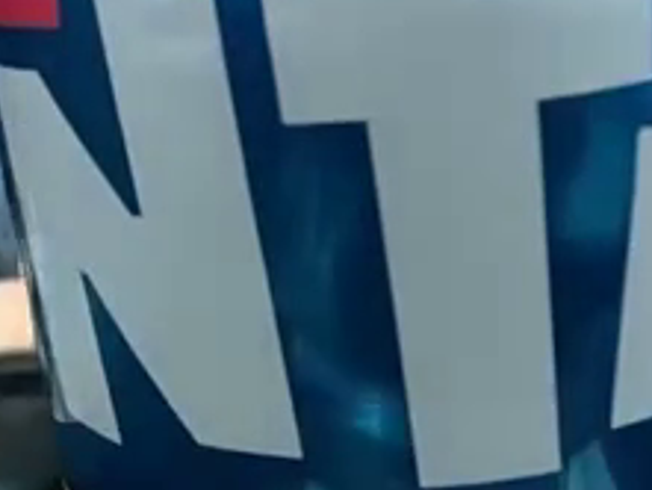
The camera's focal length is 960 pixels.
sensor-to-spot at (426,134) distance: 5.5 centimeters
the spot at (647,281) distance from lens: 6.0 centimeters
the spot at (222,364) camera depth: 6.2 centimeters
the spot at (104,373) distance to camera: 6.6 centimeters
the spot at (532,450) depth (from camera): 6.2 centimeters
